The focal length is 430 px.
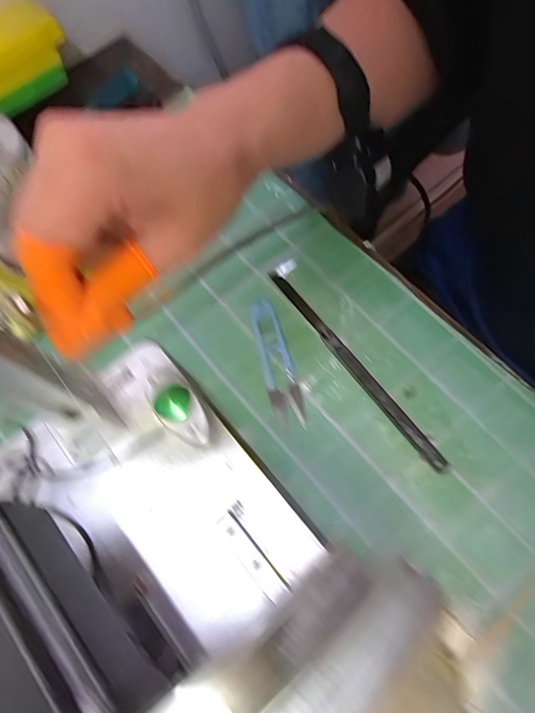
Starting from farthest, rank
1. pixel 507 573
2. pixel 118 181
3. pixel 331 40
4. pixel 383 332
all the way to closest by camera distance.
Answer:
pixel 383 332, pixel 331 40, pixel 507 573, pixel 118 181

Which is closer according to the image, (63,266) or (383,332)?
(63,266)

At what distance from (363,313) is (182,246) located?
162mm

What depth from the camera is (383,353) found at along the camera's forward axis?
0.325 m

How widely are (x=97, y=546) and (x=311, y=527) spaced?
0.137 m

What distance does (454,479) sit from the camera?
0.916ft

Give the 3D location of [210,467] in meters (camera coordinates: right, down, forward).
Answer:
(-0.040, 0.080, 0.305)

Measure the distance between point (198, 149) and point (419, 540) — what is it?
260mm

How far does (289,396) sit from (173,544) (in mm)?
129

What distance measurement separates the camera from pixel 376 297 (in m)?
0.346

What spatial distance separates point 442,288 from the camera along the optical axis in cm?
43.4

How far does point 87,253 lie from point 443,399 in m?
0.244

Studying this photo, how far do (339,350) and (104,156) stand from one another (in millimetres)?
193

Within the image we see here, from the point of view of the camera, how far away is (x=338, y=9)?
0.327 m

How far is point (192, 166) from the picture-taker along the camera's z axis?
0.226 meters

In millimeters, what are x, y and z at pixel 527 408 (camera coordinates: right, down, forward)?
(189, 38, 294)

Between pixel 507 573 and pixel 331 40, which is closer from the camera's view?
pixel 507 573

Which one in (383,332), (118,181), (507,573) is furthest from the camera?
(383,332)

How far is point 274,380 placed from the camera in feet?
1.071

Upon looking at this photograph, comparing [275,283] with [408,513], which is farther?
[275,283]

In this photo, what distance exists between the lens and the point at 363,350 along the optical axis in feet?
1.075

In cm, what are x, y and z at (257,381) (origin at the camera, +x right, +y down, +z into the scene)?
(-0.6, 2.1, 33.1)

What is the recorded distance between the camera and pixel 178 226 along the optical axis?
0.226m
